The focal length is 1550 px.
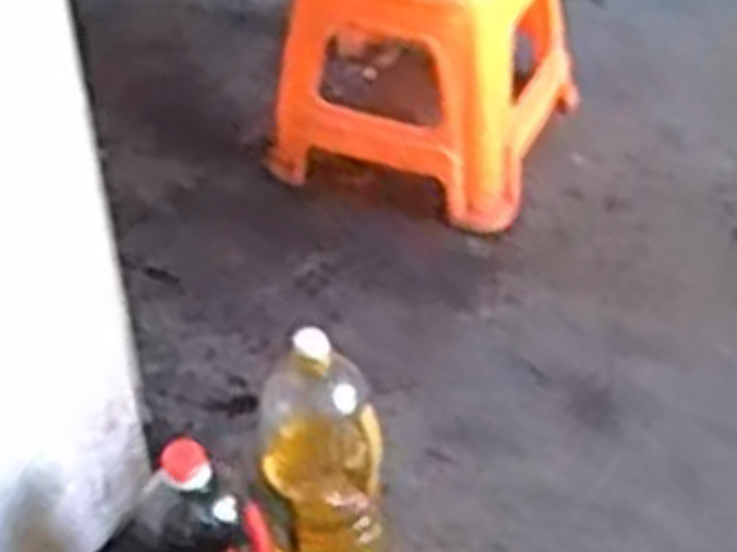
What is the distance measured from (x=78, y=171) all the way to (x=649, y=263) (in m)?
0.78

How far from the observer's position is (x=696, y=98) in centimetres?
202.2

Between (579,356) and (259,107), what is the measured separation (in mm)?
537

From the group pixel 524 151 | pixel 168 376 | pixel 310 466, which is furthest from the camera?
pixel 524 151

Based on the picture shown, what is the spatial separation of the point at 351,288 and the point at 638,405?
0.36 metres

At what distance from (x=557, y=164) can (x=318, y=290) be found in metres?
0.35

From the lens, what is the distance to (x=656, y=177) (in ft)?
6.22

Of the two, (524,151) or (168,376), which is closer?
(168,376)

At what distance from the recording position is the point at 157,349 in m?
1.71

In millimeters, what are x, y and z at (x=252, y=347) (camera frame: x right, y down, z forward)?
(-128, 80, 1715)

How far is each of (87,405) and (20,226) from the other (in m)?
0.21

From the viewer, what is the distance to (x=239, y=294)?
1777 millimetres

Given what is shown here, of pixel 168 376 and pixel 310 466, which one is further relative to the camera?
pixel 168 376

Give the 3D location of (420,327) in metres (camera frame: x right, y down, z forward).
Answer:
(0.058, 0.058, 1.730)

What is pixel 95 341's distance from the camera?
4.492 feet

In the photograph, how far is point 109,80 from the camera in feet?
7.38

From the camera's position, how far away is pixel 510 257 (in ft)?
5.91

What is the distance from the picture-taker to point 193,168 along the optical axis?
1978mm

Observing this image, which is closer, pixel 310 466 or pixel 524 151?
pixel 310 466

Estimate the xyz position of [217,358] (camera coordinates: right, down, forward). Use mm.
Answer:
(-167, 92, 1708)

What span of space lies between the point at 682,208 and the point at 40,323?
0.87 m

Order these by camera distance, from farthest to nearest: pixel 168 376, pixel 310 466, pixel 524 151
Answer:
1. pixel 524 151
2. pixel 168 376
3. pixel 310 466

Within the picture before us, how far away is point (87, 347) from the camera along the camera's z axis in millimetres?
1360
